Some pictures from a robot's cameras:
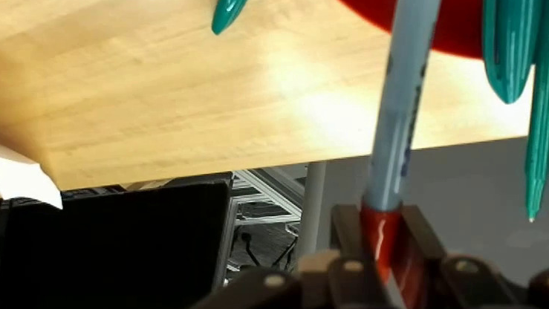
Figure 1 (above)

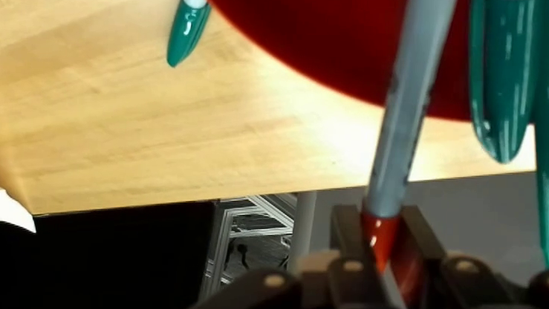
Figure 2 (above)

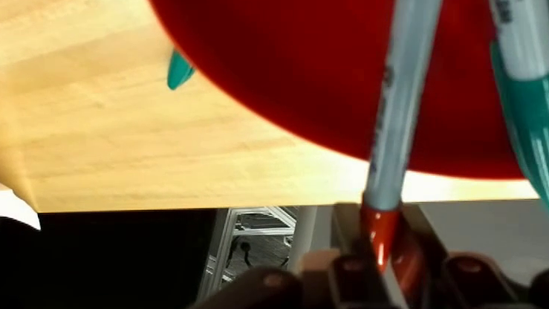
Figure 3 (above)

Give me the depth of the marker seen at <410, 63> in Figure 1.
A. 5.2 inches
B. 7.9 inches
A. 5.2 inches
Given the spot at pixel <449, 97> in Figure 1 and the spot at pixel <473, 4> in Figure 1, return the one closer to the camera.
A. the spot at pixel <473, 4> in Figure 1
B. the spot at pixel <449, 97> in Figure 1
A. the spot at pixel <473, 4> in Figure 1
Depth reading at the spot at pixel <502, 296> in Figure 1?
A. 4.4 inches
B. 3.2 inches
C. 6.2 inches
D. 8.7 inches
A. 4.4 inches
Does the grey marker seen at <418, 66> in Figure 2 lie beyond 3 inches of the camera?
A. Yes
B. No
A. Yes
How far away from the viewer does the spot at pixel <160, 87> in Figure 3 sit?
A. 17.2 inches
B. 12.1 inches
B. 12.1 inches
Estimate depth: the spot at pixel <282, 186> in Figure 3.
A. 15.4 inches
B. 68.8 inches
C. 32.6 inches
A. 15.4 inches
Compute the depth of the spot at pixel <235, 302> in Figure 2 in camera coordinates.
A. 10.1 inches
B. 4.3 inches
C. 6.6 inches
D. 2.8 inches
B. 4.3 inches
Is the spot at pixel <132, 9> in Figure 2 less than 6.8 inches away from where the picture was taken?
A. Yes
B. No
B. No
